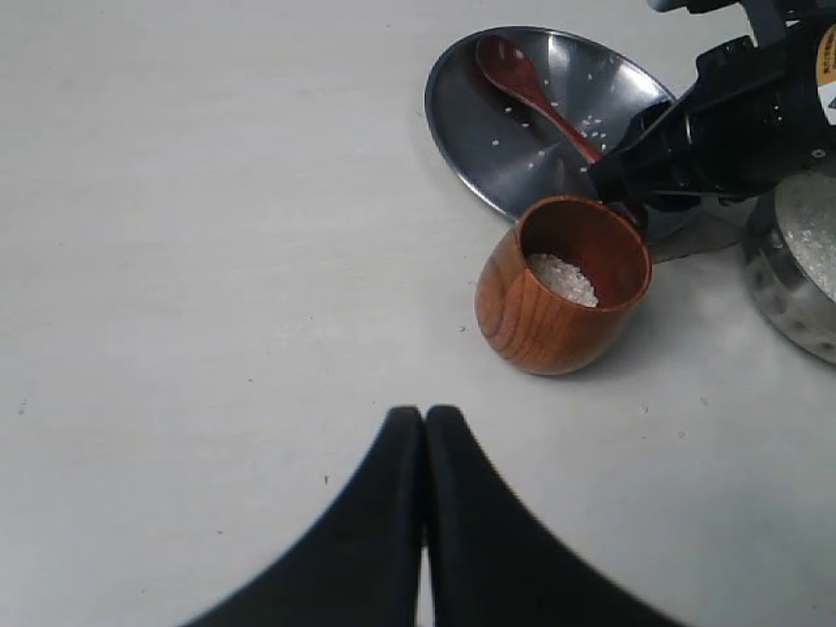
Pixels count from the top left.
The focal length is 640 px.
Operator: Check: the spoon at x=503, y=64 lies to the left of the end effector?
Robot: no
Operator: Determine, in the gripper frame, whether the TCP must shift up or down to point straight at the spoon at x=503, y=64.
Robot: You'd move up.
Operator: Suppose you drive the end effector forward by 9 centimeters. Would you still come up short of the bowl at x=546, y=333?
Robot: yes
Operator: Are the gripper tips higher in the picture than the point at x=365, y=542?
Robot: Yes.
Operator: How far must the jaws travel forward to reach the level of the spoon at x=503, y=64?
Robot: 39.3 centimeters in the pointing direction.
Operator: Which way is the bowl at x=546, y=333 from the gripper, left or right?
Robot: Pretty sure it's right.
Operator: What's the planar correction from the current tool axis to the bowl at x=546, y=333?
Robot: Move 5.9 centimeters to the right and 5.4 centimeters down.
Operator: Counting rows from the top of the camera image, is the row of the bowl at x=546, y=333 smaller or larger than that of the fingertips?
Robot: The row number is smaller for the bowl at x=546, y=333.
